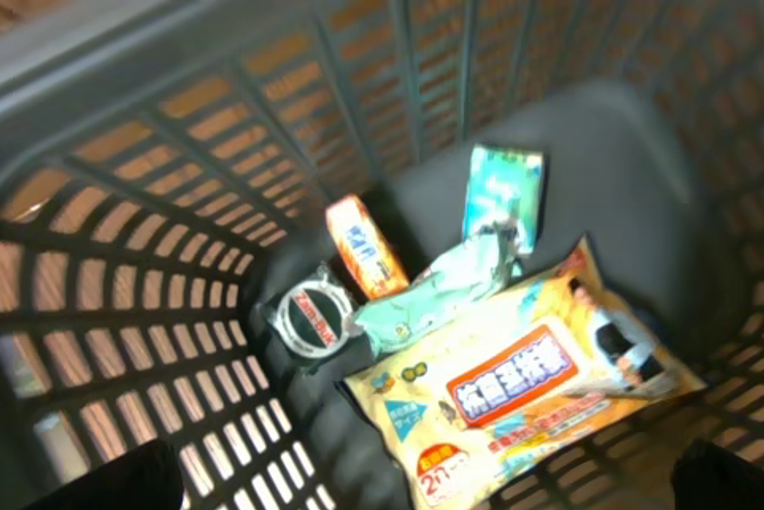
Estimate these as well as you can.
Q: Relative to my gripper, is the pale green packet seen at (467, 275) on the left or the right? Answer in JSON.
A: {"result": "right"}
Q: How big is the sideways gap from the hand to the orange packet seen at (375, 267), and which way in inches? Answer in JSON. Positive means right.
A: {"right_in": -1.3}
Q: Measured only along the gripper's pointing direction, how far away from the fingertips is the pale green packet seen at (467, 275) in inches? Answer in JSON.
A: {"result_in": 9.6}
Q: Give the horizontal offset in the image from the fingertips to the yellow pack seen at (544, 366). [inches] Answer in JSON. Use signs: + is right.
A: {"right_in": 3.2}
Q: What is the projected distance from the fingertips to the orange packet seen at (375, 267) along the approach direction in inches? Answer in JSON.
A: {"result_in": 9.7}
